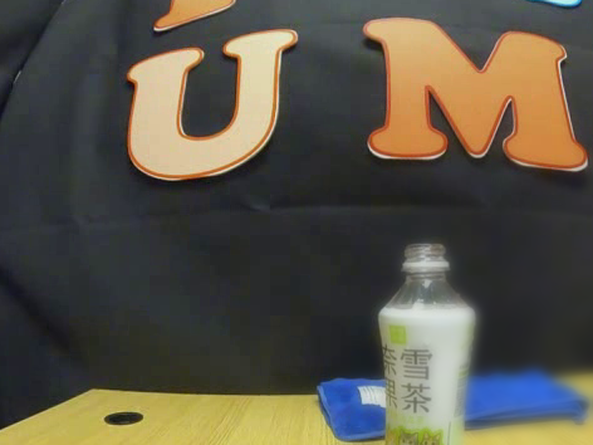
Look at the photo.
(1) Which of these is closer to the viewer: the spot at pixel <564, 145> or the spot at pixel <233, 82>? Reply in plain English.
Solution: Closer: the spot at pixel <564, 145>
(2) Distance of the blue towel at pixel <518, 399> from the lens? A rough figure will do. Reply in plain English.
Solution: 37 cm from the camera.
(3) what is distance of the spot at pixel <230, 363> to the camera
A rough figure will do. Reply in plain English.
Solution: Around 54 cm.
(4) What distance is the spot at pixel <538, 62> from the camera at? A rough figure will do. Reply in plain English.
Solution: 54 cm, roughly.
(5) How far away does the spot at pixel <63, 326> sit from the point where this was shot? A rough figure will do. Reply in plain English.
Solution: 56 cm or so.
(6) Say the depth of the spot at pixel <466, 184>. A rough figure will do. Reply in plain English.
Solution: Approximately 53 cm.
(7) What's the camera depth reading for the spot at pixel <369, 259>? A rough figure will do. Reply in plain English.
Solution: Somewhere near 53 cm.
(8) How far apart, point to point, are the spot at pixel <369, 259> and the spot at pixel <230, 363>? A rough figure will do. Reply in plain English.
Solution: roughly 26 cm
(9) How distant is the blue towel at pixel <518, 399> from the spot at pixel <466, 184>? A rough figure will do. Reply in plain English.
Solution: Somewhere around 33 cm.
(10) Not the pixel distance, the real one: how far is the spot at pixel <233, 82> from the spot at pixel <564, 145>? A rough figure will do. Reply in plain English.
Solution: About 52 cm apart.
